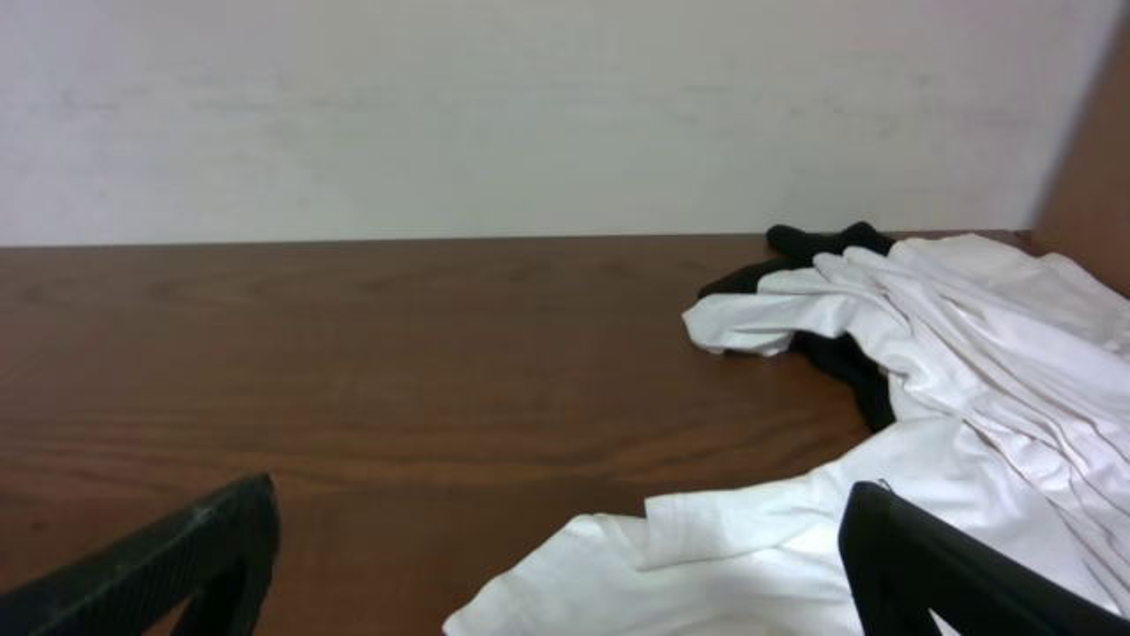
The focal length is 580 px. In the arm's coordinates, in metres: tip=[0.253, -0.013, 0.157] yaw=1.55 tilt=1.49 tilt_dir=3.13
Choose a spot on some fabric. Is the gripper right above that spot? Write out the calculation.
Fabric: at (991, 327)
Going straight down, the gripper lands: below the image
Error right in the image ≈ 0.271 m
Error up in the image ≈ 0.253 m
Image right, in the arm's axes = (cos(yaw), sin(yaw)) = (cos(1.55), sin(1.55)) = (0.021, 1.000)
Image up, in the arm's axes = (-sin(yaw), cos(yaw)) = (-1.000, 0.021)
Move = error right * image right + error up * image up = 0.271 * (0.021, 1.000) + 0.253 * (-1.000, 0.021) = (-0.247, 0.276) m
Target = tip + move = (0.253, -0.013) + (-0.247, 0.276) = (0.006, 0.263) m
Distance to move = sqrt((-0.247)^2 + 0.276^2) = 0.370 m
Lined up (within 0.02 m)? 0.370 >= 0.02, so no
